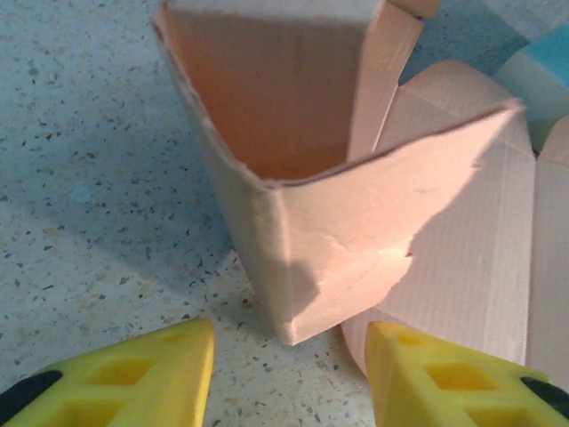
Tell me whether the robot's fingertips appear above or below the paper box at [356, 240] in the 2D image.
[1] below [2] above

[1] below

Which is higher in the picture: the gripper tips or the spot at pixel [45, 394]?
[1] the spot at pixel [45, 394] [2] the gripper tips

[2] the gripper tips

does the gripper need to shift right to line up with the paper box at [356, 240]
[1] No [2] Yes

[2] Yes

